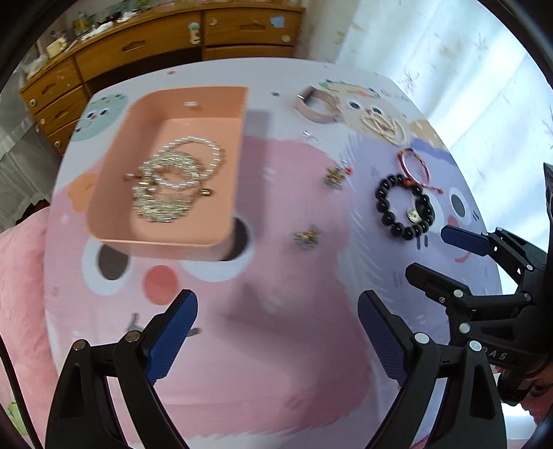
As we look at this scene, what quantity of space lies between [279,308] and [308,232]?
70mm

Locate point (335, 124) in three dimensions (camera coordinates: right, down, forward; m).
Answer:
(0.079, -0.135, 0.260)

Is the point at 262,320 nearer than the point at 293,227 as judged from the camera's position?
Yes

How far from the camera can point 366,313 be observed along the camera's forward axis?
0.10 meters

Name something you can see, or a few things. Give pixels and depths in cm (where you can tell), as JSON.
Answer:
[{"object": "black bead bracelet", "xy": [404, 204]}, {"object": "red cord bracelet", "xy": [414, 165]}, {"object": "peach tray", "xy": [112, 165], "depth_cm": 15.2}, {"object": "pink watch", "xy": [317, 108]}, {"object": "hairpin", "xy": [307, 237], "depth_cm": 18.6}, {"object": "wooden dresser", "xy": [154, 50]}]

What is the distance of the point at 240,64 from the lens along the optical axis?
29.8cm

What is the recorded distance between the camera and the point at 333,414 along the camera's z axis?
0.426ft

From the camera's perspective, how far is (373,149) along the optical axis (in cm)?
25.4

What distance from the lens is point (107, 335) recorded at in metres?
0.13

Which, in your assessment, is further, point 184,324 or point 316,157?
point 316,157

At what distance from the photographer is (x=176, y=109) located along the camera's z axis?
0.685 ft

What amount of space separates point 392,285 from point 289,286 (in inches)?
4.18

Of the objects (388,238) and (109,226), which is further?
(388,238)

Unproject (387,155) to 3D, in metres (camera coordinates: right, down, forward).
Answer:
(0.150, -0.095, 0.255)

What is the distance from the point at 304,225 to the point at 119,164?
0.622 ft

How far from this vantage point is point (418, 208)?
229mm

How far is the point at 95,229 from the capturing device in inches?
4.93

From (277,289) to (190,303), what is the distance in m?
0.08
